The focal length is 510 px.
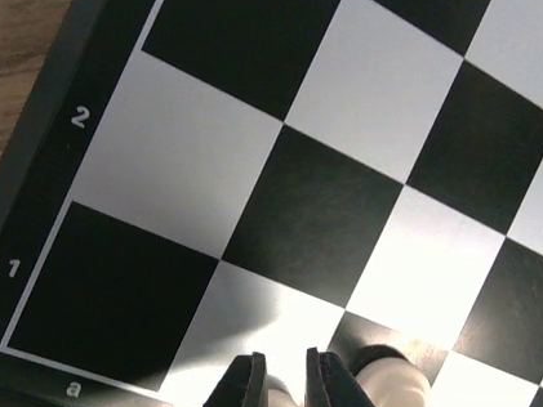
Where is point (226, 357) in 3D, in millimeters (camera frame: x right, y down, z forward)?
(-10, 34, 110)

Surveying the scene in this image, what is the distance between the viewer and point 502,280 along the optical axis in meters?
0.125

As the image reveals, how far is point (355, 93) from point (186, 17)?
0.125ft

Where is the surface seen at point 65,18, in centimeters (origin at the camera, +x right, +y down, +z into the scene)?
(-3.8, -3.4, 9.3)

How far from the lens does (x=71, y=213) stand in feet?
0.322

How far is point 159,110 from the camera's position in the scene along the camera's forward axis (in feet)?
0.325

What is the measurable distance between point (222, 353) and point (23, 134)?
0.060m

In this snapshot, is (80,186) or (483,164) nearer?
(80,186)

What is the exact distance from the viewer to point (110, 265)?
102 millimetres

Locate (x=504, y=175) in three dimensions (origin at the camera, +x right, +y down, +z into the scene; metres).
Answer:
(0.056, -0.007, 0.120)

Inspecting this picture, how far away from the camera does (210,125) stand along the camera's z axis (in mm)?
102

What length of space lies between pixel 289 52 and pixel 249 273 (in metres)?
0.047

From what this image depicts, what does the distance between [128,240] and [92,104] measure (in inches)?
1.07

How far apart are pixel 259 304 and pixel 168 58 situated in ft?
0.179

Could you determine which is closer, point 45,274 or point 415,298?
point 45,274

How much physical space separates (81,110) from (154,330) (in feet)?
0.153

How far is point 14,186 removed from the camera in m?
0.095

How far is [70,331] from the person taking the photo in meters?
0.102

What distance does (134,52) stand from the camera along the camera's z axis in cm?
9.6

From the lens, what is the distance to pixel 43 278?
9.9cm
